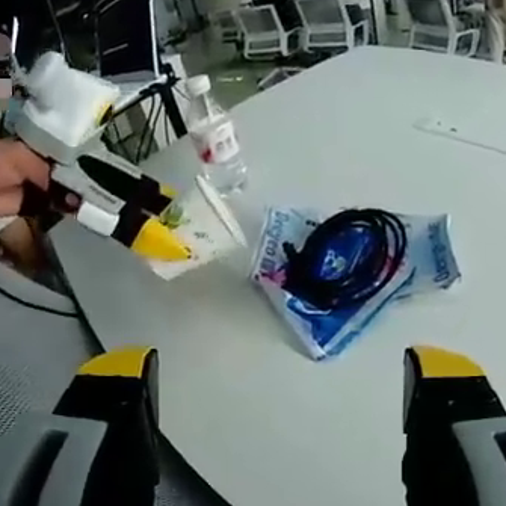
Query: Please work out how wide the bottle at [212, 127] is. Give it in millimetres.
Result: 55 millimetres
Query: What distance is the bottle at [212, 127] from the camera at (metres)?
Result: 0.387 metres
